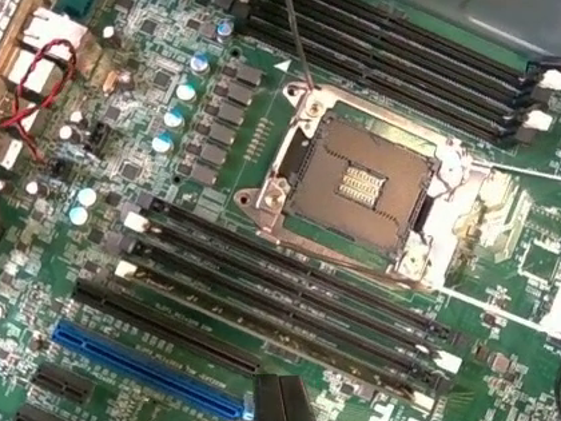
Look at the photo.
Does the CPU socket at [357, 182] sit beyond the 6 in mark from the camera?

Yes.

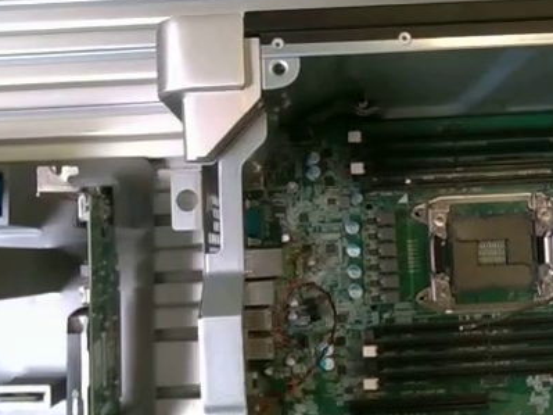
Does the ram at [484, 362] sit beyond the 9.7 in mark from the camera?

Yes.

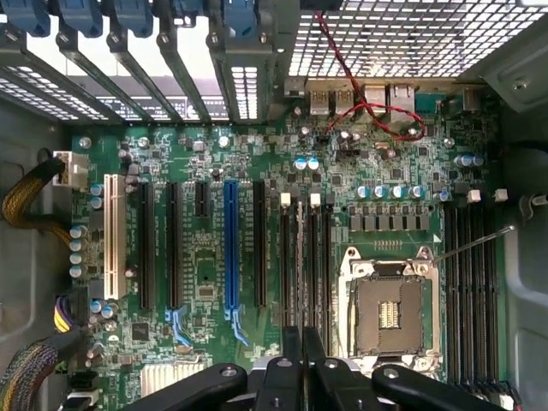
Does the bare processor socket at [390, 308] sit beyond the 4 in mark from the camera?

Yes.

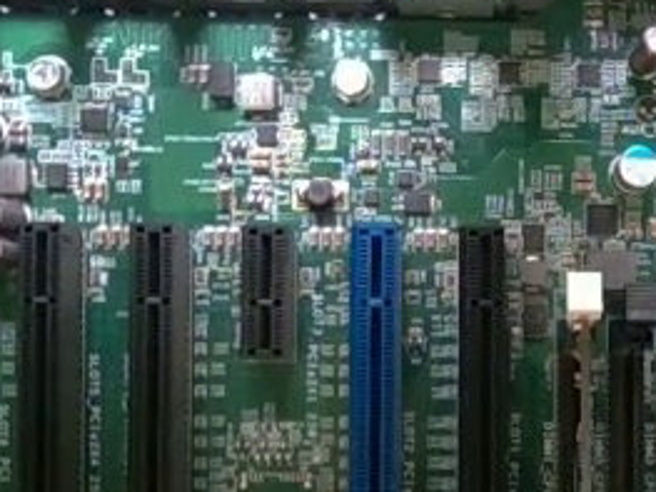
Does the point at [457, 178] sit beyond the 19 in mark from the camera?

No.

